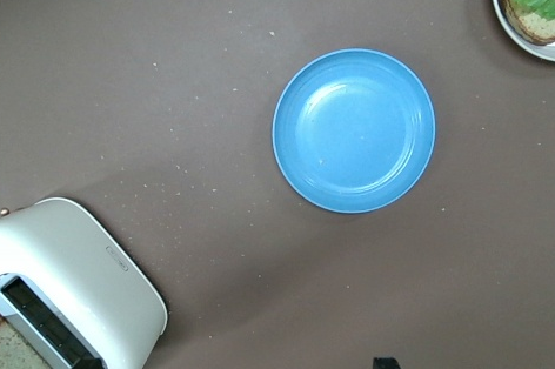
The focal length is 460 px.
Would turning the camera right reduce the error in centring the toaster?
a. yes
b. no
b
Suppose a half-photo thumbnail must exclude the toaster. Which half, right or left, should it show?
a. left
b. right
b
